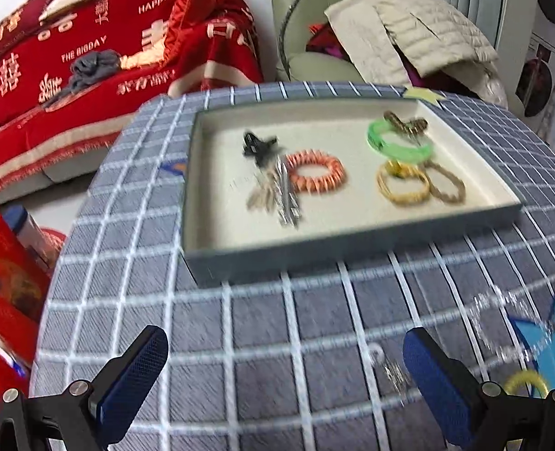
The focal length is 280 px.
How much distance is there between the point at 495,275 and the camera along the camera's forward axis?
0.174 meters

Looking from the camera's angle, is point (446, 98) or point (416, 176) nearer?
point (416, 176)

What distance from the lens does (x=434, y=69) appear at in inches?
21.34

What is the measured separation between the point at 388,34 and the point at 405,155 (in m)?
0.589

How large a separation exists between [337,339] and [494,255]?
0.159m

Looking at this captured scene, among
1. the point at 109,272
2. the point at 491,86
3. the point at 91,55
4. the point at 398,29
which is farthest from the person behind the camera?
the point at 91,55

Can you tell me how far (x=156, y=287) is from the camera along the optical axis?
0.590 feet

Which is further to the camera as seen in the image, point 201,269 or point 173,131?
point 173,131

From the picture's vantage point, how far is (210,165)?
269mm

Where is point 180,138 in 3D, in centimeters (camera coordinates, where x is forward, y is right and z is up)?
(31.8, -11.7, 10.7)

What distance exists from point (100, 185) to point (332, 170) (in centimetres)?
23.8

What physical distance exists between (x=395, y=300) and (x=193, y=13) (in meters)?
1.144

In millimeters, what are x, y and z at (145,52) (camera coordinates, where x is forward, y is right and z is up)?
(1065, -631, 843)

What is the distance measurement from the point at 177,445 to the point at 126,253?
0.481 ft

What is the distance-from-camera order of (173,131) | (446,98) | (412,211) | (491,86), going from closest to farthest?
(412,211) → (173,131) → (446,98) → (491,86)

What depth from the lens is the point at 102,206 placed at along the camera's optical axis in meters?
0.239

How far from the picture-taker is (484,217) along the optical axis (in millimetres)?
182

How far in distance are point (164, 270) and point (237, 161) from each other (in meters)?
0.132

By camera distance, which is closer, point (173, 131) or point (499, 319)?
point (499, 319)

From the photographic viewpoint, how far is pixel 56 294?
0.571ft

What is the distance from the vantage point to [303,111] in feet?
1.039

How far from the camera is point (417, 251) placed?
0.634 feet

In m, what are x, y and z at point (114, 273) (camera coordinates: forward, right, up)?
(0.189, -0.126, -0.034)
